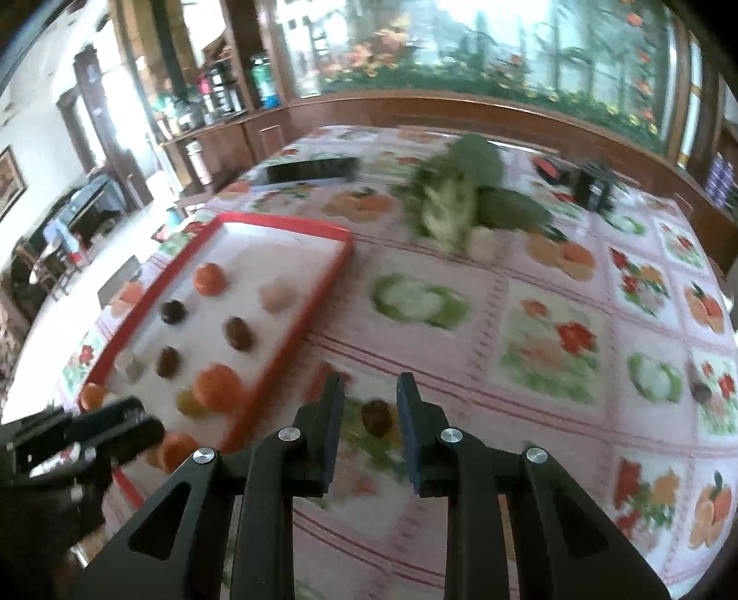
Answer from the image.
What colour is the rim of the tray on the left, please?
The rim of the tray is red.

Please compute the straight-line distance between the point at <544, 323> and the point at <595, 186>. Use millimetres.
Approx. 243 millimetres

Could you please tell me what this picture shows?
It shows a robot gripper over a table with a patterned cloth, where small round items, a tray and some green vegetables are laid out.

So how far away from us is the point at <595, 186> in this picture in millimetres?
Approx. 260 millimetres

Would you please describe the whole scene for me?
A black gripper reaches over a large table covered with a cloth printed with fruit, vegetables and flowers. On the left is a shallow tray holding several round, fruit-like items, and green vegetables and a few dark objects sit toward the back. Behind the table are wooden trim, a wide window area with plants, and a bright room off to the left.

